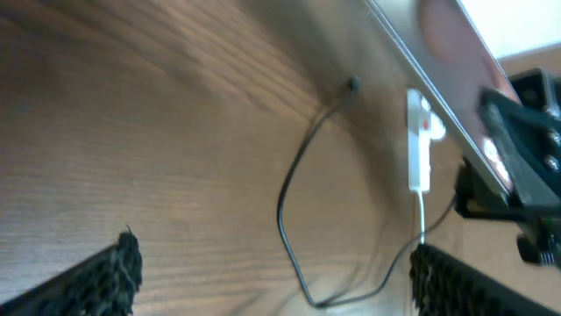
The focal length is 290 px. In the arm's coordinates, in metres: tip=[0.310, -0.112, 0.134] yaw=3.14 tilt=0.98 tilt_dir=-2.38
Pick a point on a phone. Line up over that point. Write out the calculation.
Phone: pixel (450, 66)
Spot straight below the gripper: (125, 228)
Offset right in the picture ≈ 0.103 m
Offset up in the picture ≈ 0.095 m
Picture right, in the arm's axes = (cos(yaw), sin(yaw)) = (cos(3.14), sin(3.14)) = (-1.000, 0.002)
Picture up, in the arm's axes = (-sin(yaw), cos(yaw)) = (-0.002, -1.000)
Move = offset right × picture right + offset up × picture up = 0.103 × (-1.000, 0.002) + 0.095 × (-0.002, -1.000) = (-0.103, -0.095) m
Target = tip + move = (0.310, -0.112) + (-0.103, -0.095) = (0.207, -0.207) m
Distance to move = √((-0.103)² + (-0.095)²) = 0.140 m
Already lined up (within 0.02 m)? 0.140 ≥ 0.02, so no
